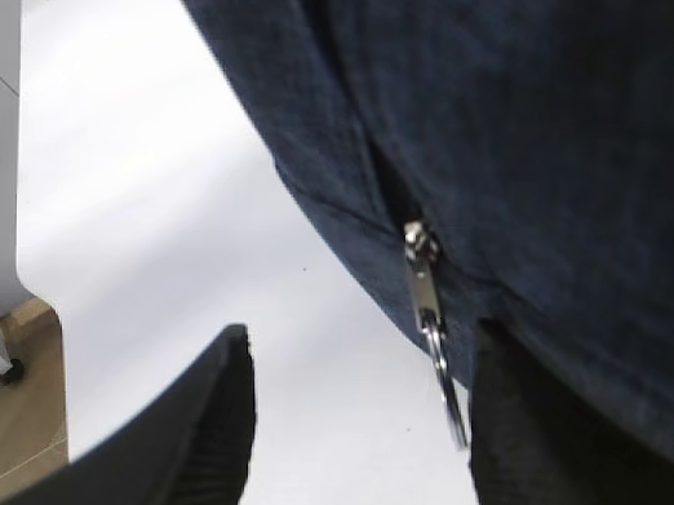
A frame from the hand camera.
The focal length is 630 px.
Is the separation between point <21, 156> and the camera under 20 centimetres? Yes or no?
no

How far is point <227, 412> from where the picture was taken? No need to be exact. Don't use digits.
ten centimetres

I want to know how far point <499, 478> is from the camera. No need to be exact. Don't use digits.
ten centimetres

